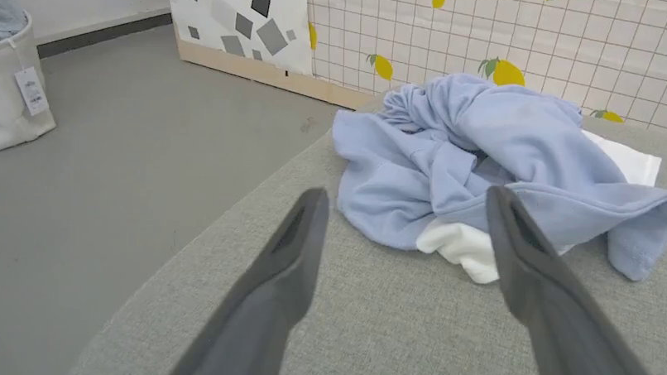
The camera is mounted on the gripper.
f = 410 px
* **distance between the garment at [491, 161] and the surface at [359, 175]:** 91 mm
* **distance between the surface at [103, 213] and the surface at [192, 291]:** 671 mm
* **distance between the surface at [653, 247] and the surface at [39, 185]:** 1032 mm
* **distance between the surface at [197, 115] and the surface at [208, 73]:** 290 mm
* **nearer the camera, the surface at [197, 115] or the garment at [491, 161]:** the garment at [491, 161]
* **lens-to-surface at [653, 247] distance:** 212 mm
* **the surface at [192, 291] depth estimate:** 249 mm
